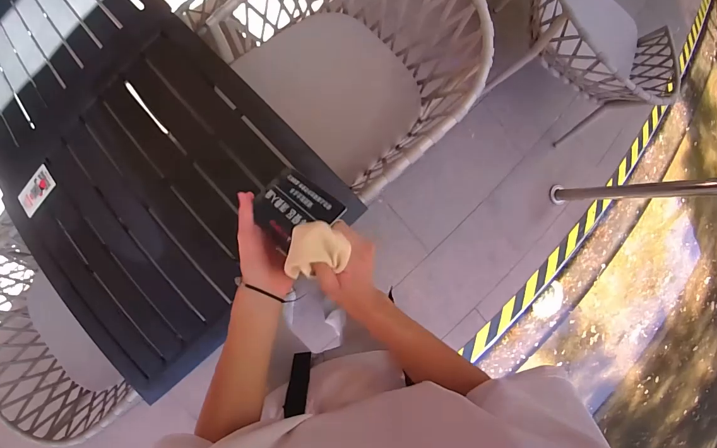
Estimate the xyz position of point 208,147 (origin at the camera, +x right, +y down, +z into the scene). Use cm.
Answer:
(-29.8, -15.3, 72.1)

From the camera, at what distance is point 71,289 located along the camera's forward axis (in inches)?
27.46

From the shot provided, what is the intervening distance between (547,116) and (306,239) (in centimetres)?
154.6

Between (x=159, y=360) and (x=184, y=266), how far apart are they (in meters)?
0.221

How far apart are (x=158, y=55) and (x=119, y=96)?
0.129 meters

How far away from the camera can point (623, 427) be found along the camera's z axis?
185.2cm

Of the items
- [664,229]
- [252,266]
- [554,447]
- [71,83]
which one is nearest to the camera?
[554,447]

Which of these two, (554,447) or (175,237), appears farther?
(175,237)

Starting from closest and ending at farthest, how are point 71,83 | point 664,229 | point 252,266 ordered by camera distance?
point 252,266 < point 71,83 < point 664,229

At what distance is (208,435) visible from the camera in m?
0.376

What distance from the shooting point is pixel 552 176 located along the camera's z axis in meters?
1.568

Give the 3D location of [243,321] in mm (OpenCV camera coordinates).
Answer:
(-137, 120, 447)

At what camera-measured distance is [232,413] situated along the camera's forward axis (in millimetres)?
399

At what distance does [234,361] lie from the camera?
43.0 centimetres

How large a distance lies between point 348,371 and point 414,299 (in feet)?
3.260

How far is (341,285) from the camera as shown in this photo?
0.458 meters

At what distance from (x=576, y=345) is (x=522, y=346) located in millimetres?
354

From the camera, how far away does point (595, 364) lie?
1682 millimetres

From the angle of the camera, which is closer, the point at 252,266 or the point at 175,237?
the point at 252,266

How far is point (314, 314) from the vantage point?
1.337 m

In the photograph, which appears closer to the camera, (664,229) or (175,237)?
(175,237)

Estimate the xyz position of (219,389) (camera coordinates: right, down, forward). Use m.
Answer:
(-0.162, 0.202, 0.414)

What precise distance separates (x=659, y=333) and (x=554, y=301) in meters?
2.970
